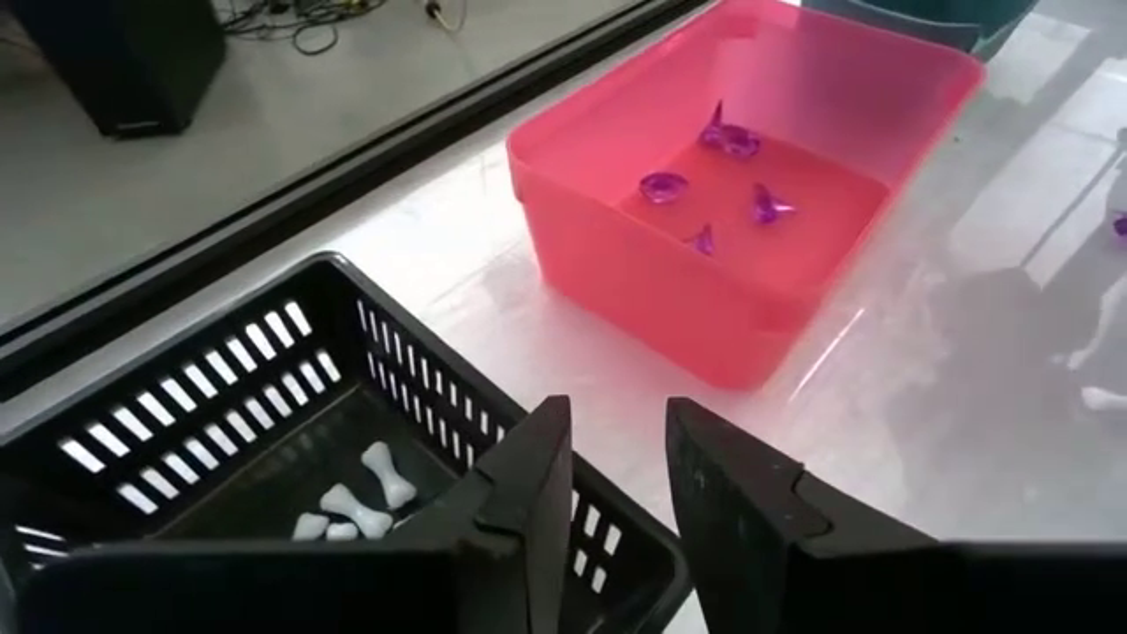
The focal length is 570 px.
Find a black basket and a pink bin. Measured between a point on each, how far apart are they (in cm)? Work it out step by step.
Black basket: at (201, 446), depth ~ 18.5 cm
Pink bin: at (851, 94), depth ~ 28.2 cm
Offset across the image ~ 30.3 cm
Depth offset = 28.2 - 18.5 = 9.7 cm
Straight-line distance = sqrt(offset across the image**2 + depth offset**2) = sqrt(30.3**2 + 9.7**2) = 31.8 cm
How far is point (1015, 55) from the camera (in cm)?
37.8
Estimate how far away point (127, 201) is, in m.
1.66
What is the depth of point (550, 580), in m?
0.08
